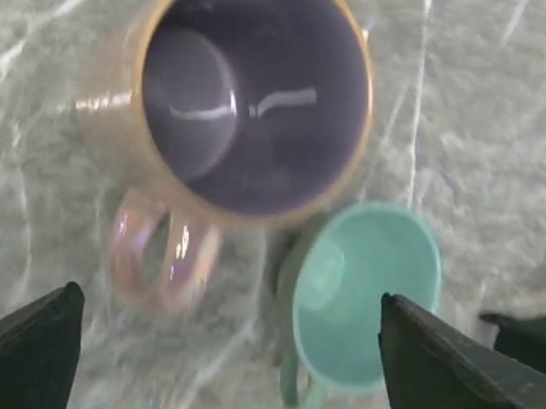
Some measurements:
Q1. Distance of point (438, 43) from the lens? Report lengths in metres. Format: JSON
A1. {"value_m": 0.370}

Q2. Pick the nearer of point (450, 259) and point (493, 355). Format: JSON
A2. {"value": "point (493, 355)"}

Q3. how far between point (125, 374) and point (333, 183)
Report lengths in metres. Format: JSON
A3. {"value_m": 0.165}

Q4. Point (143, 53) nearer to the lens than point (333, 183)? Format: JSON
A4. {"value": true}

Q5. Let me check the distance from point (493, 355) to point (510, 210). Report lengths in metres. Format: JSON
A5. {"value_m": 0.337}

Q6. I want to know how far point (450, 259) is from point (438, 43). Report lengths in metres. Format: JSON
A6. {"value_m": 0.137}

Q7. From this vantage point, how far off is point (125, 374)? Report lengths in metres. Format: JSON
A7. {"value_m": 0.301}

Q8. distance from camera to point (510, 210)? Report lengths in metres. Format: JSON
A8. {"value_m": 0.414}

